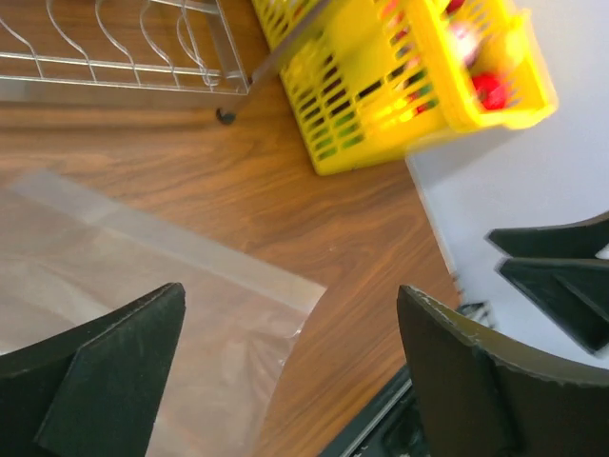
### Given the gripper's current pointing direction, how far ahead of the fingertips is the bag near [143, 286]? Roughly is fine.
Roughly 11cm.

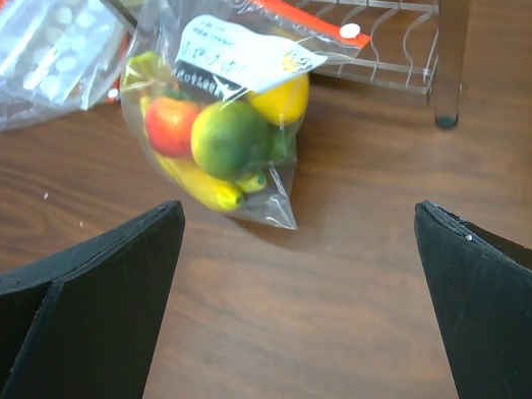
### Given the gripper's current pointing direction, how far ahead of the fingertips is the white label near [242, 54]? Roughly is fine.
Roughly 21cm.

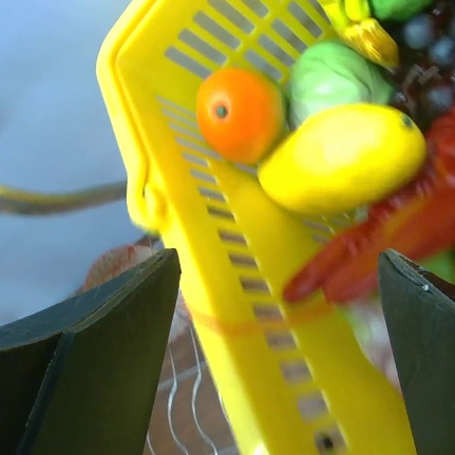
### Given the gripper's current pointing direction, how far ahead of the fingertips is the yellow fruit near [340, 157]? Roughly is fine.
Roughly 8cm.

